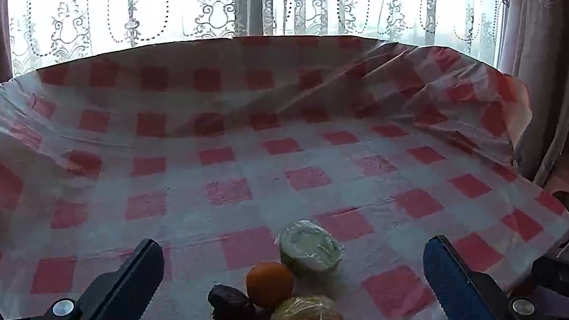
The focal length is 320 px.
Input: For a two-finger grasp, how wide is the green wrapped fruit @ (311, 246), in inches? Answer in JSON.
Output: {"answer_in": 2.4}
Input: For the green wrapped fruit @ (311, 246) and the dark fruit @ (230, 302), which is farther from the camera? Answer in JSON.
Output: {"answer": "green wrapped fruit"}
